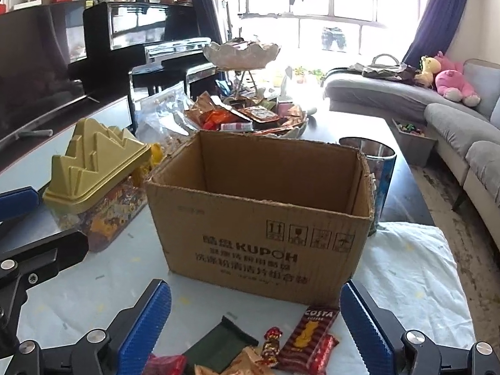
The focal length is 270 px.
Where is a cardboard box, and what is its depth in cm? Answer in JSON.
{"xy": [260, 221], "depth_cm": 24.3}
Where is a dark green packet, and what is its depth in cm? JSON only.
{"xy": [219, 347], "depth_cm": 25.5}
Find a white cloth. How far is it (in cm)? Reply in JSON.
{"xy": [404, 265], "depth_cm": 35.5}
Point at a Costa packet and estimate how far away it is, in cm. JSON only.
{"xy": [310, 336], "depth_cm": 25.6}
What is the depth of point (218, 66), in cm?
55.4
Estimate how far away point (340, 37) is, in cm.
329.2
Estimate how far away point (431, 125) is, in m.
1.377
